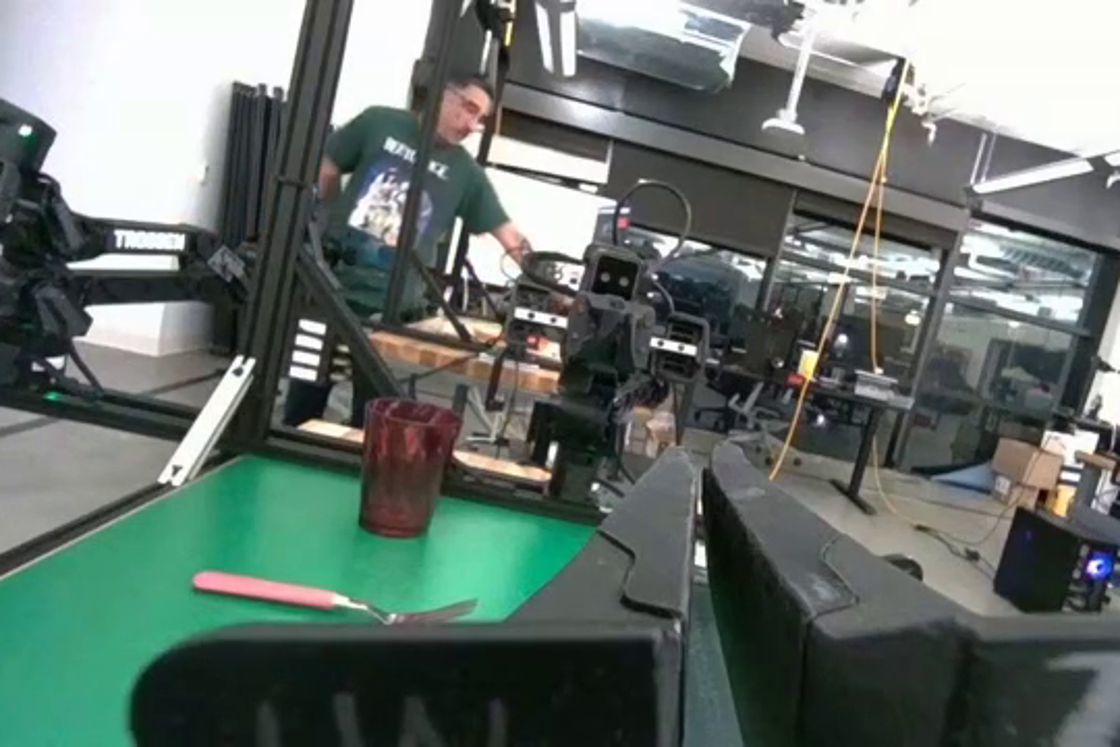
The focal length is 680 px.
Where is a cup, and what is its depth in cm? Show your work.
Location: (413, 428)
Edge pixels: (399, 535), (415, 403)
Size in pixels = √((415 - 399)² + (535 - 403)²) = 133 px
Actual size ≈ 12.8 cm
Depth = focal length × actual size / size in pixels = 680 × 12.8 / 133 = 65.4 cm
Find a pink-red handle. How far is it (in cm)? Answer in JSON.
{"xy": [216, 582], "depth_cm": 47.6}
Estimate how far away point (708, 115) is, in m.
4.749
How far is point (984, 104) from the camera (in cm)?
466.2
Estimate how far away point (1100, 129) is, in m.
4.460
